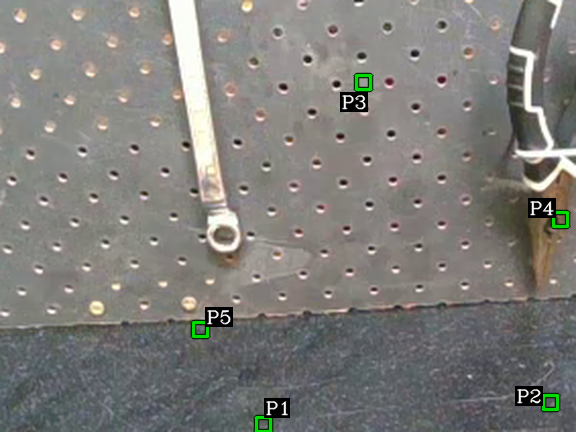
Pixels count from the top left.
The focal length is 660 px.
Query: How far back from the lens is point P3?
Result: 325 mm
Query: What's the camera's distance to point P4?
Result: 338 mm
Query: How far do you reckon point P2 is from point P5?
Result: 194 mm
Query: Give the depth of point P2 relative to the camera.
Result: 295 mm
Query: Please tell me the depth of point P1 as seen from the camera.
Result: 309 mm
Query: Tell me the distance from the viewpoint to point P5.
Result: 380 mm
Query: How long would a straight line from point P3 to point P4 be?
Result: 128 mm
